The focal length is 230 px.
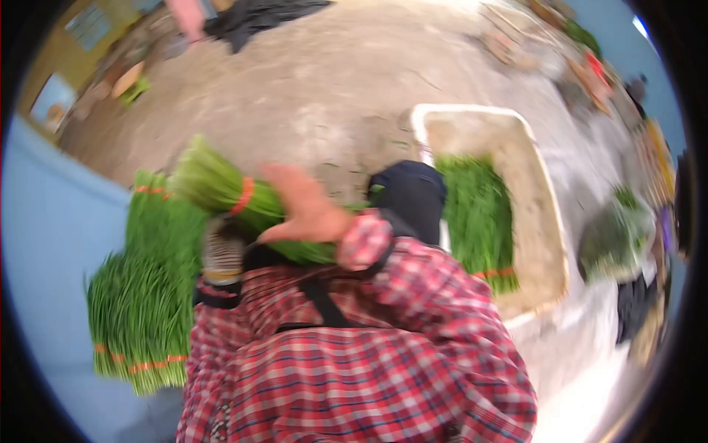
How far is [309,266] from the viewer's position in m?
0.429

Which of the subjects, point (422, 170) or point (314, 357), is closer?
point (314, 357)

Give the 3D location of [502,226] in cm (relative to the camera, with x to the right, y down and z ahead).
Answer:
(57.8, 6.8, 70.3)

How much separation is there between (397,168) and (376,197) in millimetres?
77

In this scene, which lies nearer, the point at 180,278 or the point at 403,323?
the point at 403,323

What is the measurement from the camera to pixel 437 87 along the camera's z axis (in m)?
0.988

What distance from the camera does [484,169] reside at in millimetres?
744

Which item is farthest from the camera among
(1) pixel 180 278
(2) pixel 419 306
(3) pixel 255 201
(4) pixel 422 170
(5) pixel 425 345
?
(1) pixel 180 278

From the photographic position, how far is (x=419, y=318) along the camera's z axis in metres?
0.265

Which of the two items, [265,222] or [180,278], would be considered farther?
[180,278]

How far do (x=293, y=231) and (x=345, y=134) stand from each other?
0.784 m

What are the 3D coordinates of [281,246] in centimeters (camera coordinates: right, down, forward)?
(-11.8, 6.6, 38.2)

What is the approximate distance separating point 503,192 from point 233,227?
88.1cm

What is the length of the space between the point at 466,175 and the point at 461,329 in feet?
2.272

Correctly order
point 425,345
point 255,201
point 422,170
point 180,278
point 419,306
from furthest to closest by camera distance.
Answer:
1. point 180,278
2. point 422,170
3. point 255,201
4. point 419,306
5. point 425,345

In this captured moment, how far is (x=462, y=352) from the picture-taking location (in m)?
0.176

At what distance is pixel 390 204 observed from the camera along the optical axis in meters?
0.466

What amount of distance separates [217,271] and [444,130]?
2.616 ft

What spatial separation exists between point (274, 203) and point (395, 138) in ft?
2.491

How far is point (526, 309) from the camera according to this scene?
0.463 metres

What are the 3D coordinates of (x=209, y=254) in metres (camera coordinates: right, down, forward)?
(-0.215, 0.071, 0.296)

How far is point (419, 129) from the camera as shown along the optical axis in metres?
0.579

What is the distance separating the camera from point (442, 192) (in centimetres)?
46.3
